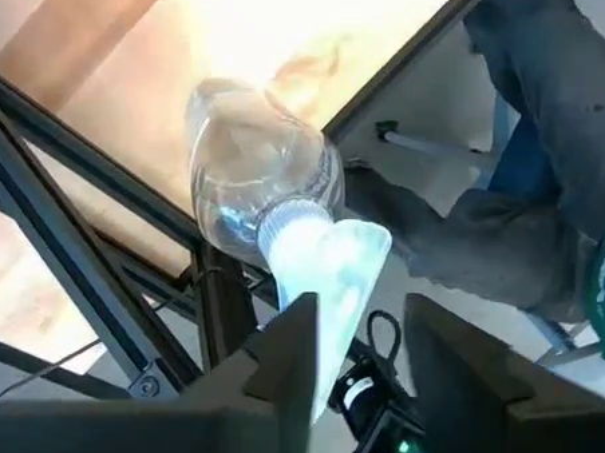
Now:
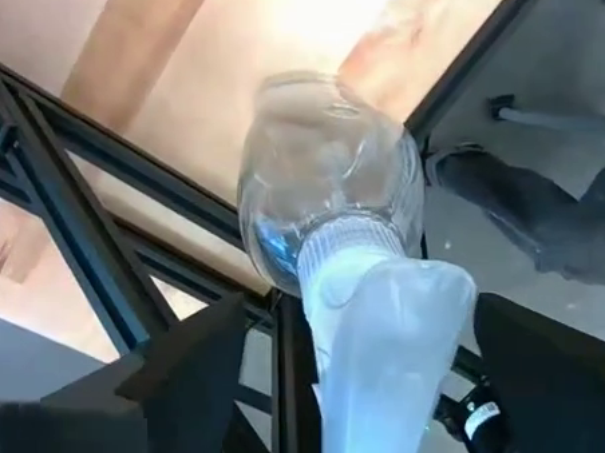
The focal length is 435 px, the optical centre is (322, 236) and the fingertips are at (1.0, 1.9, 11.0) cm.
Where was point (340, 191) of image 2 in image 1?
[286, 181]
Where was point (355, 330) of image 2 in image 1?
[315, 272]
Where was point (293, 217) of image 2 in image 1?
[250, 198]
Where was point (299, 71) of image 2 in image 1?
[235, 80]
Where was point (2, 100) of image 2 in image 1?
out of view
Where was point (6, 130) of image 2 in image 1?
out of view
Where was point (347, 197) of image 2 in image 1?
[292, 185]
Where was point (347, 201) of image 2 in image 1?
[292, 188]
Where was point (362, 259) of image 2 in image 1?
[317, 228]
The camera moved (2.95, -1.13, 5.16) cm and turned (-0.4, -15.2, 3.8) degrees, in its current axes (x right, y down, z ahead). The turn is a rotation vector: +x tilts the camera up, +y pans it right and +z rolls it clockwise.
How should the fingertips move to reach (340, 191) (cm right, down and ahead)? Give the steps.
Match in image 1: (286, 181)
Lens distortion: small
Corrected for the turn = (286, 181) rotated by (0.4, 15.2, -3.8) degrees = (399, 176)
Disparity in x = 399 - 340 = 59 px
Pixels from centre = 399 - 322 = 77 px
Depth = (focal length × move right - pixels from centre × move ahead) / disparity = (435 × 2.95 - 77 × 5.16) / 59 = (1283.25 - 397.32) / 59 = 885.93 / 59 = 15.0 cm
Right of the camera = (x - centre x) × depth / focal length = (340 - 322) × 15.0 / 435 = 0.6 cm
Down from the camera = (y - centre y) × depth / focal length = (191 - 236) × 15.0 / 435 = -1.6 cm
Offset = (right, down, depth) - fingertips = (0.6, -1.6, 15.0) - (1.0, 1.9, 11.0) = (-0.4, -3.5, 4.0) cm
Would the fingertips close on that exact spot? no
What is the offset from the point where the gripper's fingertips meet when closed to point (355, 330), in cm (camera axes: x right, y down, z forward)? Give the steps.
Match in image 1: (315, 272)
Lens distortion: small
Corrected for the turn = (315, 272) rotated by (0.4, 15.2, -3.8) degrees = (435, 267)
Disparity in x = 435 - 355 = 80 px
Pixels from centre = 435 - 322 = 113 px
Depth = (focal length × move right - pixels from centre × move ahead) / disparity = (435 × 2.95 - 113 × 5.16) / 80 = (1283.25 - 583.08) / 80 = 700.17 / 80 = 8.8 cm
Right of the camera = (x - centre x) × depth / focal length = (355 - 322) × 8.8 / 435 = 0.7 cm
Down from the camera = (y - centre y) × depth / focal length = (330 - 236) × 8.8 / 435 = 1.9 cm
Offset = (right, down, depth) - fingertips = (0.7, 1.9, 8.8) - (1.0, 1.9, 11.0) = (-0.3, 0.0, -2.2) cm
Would the fingertips close on that exact spot? yes
